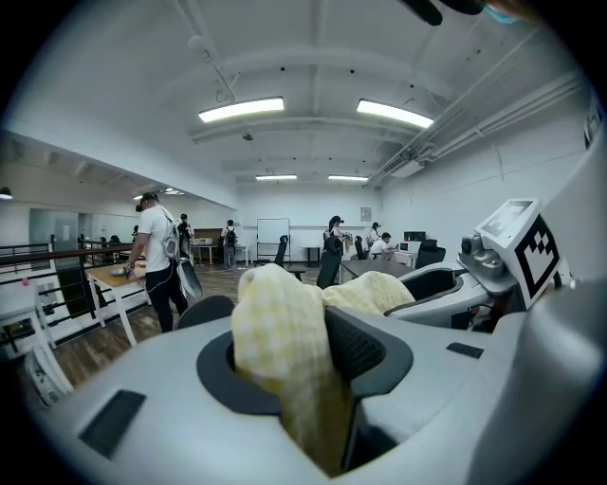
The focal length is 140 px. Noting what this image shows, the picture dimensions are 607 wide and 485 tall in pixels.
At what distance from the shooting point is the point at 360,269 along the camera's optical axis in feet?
5.614

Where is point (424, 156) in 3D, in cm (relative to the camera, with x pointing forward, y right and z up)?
(254.6, 288.6, 202.1)

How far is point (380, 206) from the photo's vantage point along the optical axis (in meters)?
5.594

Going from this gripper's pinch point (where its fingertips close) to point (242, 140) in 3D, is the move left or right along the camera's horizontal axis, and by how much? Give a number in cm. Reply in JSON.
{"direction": "left", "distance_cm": 170.6}

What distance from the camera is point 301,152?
399.7 centimetres

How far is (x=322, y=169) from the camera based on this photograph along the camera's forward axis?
476.6 cm

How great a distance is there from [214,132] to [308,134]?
2331mm

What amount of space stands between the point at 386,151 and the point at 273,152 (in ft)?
11.329

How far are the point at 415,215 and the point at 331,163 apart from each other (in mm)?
3301

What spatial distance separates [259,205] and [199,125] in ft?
11.825

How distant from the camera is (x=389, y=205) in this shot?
515.6 centimetres

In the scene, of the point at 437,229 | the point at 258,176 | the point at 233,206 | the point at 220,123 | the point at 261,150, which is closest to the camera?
the point at 220,123

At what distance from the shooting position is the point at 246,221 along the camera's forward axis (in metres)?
5.772

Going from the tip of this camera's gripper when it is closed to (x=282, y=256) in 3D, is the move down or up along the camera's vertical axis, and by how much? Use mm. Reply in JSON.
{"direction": "down", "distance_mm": 278}

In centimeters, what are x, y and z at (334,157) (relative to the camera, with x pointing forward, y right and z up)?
(423.5, 97.6, 270.4)

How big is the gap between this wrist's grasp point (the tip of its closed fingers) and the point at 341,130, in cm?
381.2

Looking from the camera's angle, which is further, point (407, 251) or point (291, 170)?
point (291, 170)

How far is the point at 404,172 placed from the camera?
11.645 feet

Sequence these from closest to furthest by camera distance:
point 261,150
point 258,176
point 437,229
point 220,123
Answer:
1. point 220,123
2. point 437,229
3. point 261,150
4. point 258,176

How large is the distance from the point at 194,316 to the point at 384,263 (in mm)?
2306

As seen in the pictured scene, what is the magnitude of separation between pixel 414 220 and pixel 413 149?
7.078 ft

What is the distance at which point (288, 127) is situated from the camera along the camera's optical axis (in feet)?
9.085

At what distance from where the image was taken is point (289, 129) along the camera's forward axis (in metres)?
2.778

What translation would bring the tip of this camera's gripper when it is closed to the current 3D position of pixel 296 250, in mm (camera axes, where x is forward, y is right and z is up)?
(5581, -324, -348)

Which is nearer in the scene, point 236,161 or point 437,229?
point 437,229

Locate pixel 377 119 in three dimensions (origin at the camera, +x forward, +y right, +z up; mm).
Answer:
(2465, 1647, 2745)
